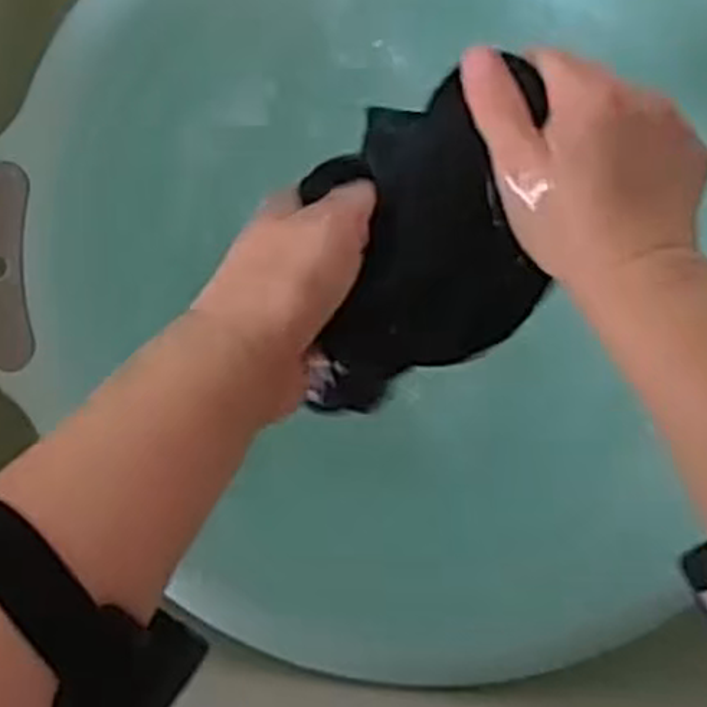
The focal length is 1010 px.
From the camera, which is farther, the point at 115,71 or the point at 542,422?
the point at 542,422

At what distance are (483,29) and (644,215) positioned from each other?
0.19m

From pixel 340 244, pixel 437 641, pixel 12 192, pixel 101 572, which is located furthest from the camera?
pixel 437 641

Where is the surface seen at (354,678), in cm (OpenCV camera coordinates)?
(-0.1, 14.3, 48.0)

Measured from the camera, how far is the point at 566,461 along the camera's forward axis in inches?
20.63

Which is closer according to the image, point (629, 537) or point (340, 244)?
point (340, 244)

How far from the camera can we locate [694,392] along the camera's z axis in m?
0.36

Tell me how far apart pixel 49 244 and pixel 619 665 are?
31.4 centimetres

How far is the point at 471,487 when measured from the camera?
1.720 ft

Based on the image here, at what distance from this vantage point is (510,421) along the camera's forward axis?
53.4 centimetres

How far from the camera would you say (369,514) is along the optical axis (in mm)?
517

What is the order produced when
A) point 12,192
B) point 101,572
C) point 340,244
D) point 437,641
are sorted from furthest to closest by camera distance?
point 437,641, point 12,192, point 340,244, point 101,572

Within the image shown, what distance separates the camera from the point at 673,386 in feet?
1.19

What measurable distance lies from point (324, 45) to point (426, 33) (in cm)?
5.9

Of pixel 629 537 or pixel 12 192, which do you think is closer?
pixel 12 192

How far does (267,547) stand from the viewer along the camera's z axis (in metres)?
0.50

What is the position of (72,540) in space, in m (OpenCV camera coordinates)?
(-0.084, 0.056, 0.304)

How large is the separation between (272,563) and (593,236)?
224 mm

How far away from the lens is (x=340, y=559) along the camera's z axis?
1.656ft

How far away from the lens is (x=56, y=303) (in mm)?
456

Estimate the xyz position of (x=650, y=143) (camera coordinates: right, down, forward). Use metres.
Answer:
(0.109, -0.079, 0.383)

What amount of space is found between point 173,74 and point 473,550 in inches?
10.66

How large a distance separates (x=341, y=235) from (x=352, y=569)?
0.20 meters
